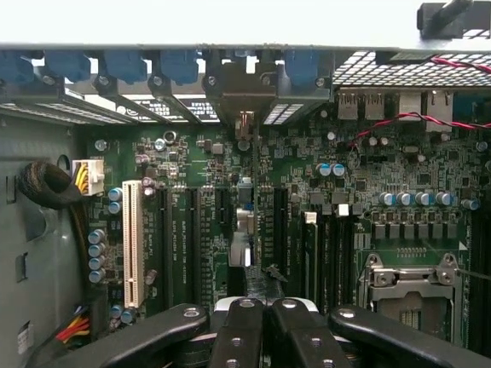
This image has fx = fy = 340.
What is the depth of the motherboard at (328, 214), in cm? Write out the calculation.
Real span ~ 27.2 cm
Edges: (91, 205), (471, 221)
Span in pixels = sqrt((471 - 91)**2 + (221 - 205)**2) = 380 px
Distance = focal length * real span / span in pixels = 340 * 27.2 / 380 = 24.3 cm
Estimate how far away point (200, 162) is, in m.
0.24
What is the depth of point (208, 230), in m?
0.24
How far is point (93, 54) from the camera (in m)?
0.12
